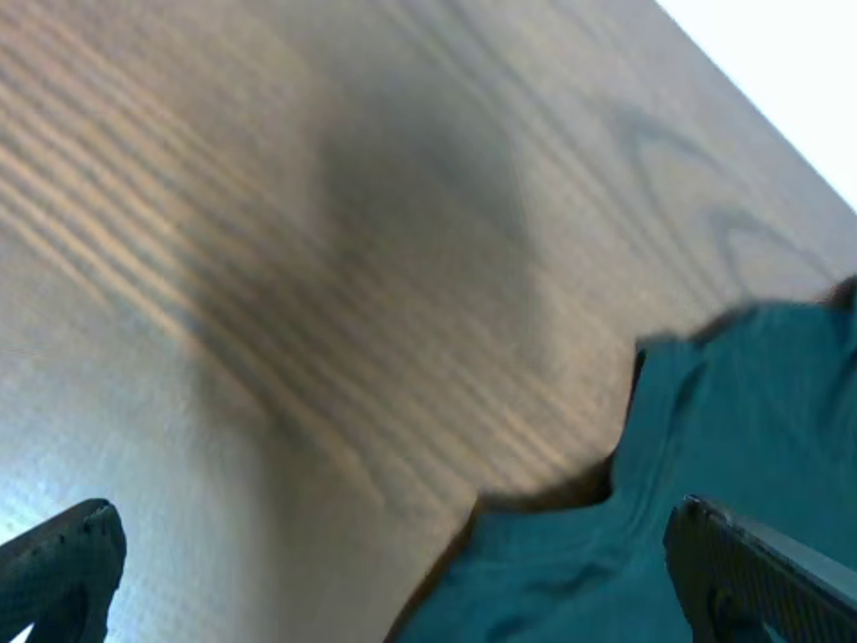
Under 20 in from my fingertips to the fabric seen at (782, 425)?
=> Yes
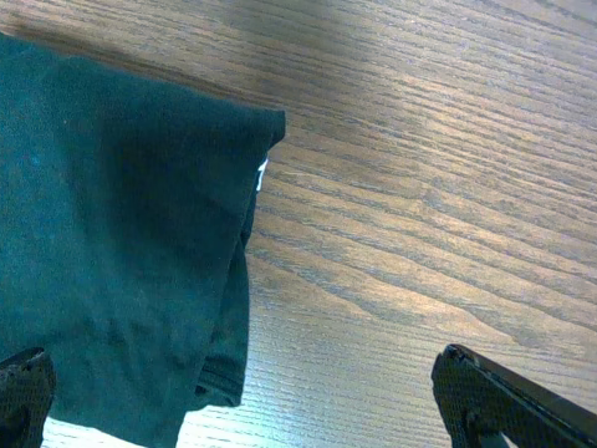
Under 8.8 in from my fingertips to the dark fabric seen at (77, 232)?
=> Yes
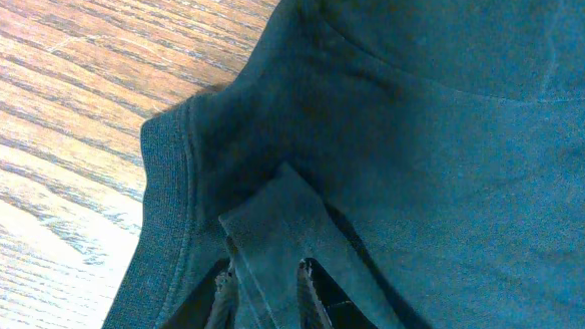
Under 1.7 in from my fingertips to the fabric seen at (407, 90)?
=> No
